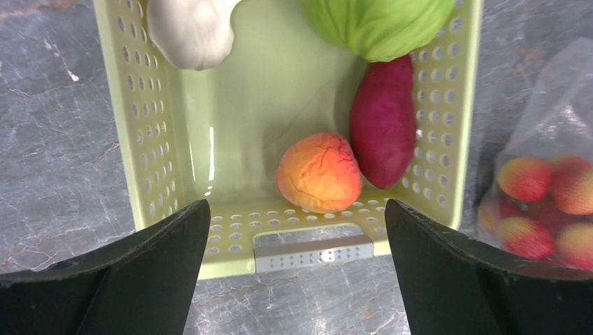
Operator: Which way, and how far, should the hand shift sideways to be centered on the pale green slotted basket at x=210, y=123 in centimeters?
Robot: 7.0 cm left
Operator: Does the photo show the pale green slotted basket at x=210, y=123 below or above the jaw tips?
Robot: above
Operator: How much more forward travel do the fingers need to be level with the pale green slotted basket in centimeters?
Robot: 10.1 cm
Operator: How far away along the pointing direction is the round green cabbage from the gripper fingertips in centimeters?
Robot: 8.5 cm
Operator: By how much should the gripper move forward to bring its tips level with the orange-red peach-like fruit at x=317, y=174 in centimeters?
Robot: 4.8 cm
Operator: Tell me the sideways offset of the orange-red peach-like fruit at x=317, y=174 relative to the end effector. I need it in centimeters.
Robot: 1.4 cm right
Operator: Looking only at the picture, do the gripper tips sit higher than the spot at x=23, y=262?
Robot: yes
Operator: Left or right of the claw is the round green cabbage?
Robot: right
